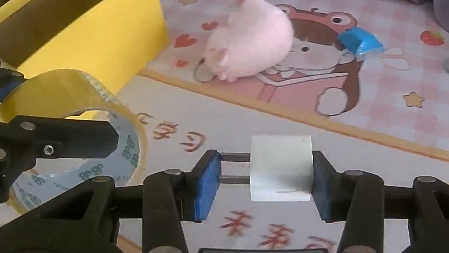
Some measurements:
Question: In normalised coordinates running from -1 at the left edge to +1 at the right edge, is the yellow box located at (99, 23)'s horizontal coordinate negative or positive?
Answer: negative

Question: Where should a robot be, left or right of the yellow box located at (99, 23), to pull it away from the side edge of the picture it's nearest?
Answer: right

